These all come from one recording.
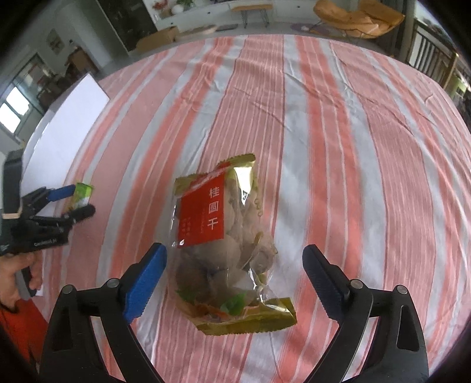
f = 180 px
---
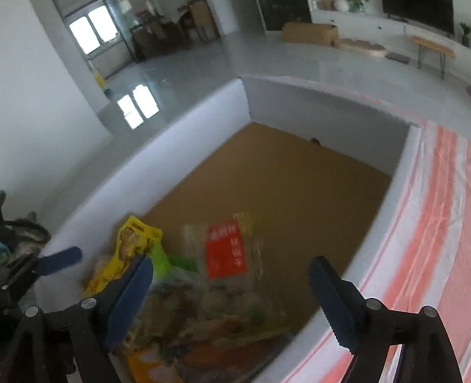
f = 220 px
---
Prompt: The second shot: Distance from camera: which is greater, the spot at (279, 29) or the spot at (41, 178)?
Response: The spot at (279, 29)

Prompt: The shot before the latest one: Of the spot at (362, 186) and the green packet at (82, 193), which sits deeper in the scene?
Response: The green packet at (82, 193)

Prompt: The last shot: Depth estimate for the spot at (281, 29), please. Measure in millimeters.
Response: Roughly 2513 mm

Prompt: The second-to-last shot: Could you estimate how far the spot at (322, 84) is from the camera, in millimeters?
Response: Roughly 202 mm

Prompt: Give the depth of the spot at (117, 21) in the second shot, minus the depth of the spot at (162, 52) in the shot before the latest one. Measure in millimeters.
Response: 2734 mm

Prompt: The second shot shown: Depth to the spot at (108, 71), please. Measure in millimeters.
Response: Roughly 3623 mm

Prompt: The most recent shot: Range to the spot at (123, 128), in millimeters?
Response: Roughly 1856 mm

